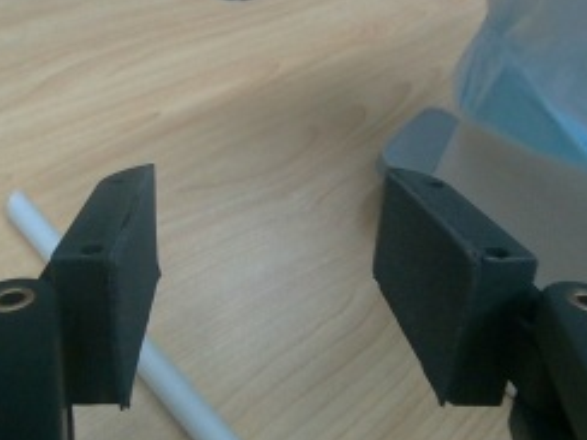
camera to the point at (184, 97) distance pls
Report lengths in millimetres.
313 mm
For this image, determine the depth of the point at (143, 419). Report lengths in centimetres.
19.4 cm
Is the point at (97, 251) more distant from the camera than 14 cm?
no
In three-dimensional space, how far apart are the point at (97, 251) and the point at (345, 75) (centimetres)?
31.1 cm
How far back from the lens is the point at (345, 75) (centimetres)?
36.2 cm
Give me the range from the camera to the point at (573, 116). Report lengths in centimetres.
13.8 cm
